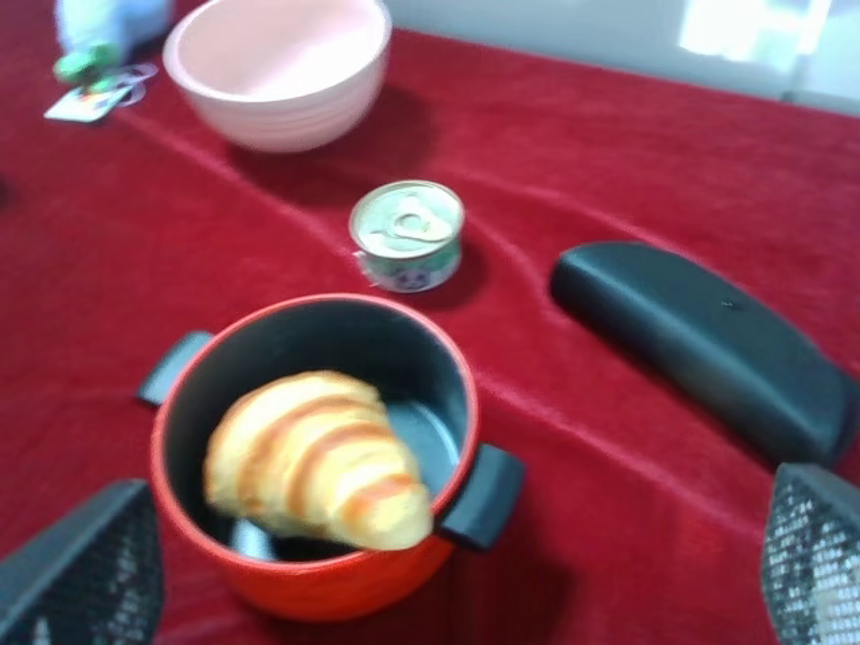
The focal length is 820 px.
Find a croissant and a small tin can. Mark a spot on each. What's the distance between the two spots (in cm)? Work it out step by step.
Croissant: at (305, 456), depth ≈ 33.9 cm
Small tin can: at (407, 222), depth ≈ 49.5 cm
Gap in the image plane ≈ 12.2 cm
Depth gap = 49.5 − 33.9 = 15.6 cm
Total distance = √(gap in the image plane² + depth gap²) = √(12.2² + 15.6²) = 19.8 cm
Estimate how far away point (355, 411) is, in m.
0.357
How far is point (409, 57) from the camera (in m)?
0.658
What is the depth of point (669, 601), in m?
0.377
